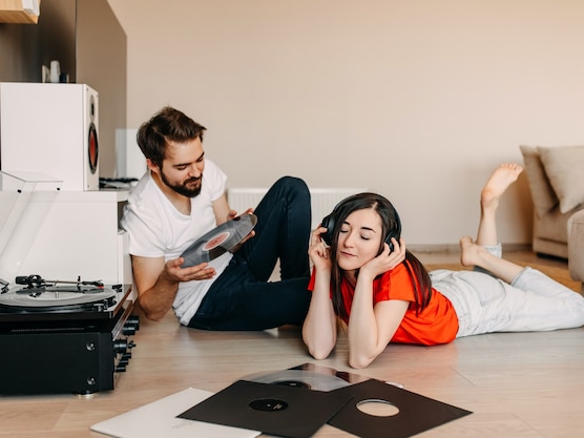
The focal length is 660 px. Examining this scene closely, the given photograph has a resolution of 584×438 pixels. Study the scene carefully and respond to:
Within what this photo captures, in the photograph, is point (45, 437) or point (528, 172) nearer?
point (45, 437)

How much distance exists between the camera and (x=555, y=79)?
5058mm

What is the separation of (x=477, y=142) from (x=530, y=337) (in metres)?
3.05

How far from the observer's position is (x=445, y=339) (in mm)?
2065

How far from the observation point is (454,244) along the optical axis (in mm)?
5022

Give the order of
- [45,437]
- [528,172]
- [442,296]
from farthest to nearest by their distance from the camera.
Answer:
1. [528,172]
2. [442,296]
3. [45,437]

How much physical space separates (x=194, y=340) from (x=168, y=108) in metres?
0.75

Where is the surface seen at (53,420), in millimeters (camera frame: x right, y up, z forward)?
(-510, -431, 1417)

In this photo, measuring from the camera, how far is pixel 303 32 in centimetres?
482

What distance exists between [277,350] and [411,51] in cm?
344

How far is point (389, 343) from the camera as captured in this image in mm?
2087

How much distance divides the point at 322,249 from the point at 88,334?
2.17 feet

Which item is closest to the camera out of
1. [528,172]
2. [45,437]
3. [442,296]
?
[45,437]

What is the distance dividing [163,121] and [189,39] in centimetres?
288

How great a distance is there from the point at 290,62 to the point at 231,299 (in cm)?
302

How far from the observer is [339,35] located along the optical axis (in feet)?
15.9

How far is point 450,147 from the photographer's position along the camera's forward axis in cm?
498

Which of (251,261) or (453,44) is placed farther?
(453,44)

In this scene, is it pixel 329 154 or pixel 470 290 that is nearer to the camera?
pixel 470 290

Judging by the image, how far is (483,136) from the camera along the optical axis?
5.01 m

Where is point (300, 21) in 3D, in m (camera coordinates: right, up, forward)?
(0.07, 1.44, 4.81)

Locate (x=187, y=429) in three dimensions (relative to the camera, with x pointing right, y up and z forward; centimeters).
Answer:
(-21, -42, 132)

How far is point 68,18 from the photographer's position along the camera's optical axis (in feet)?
10.9
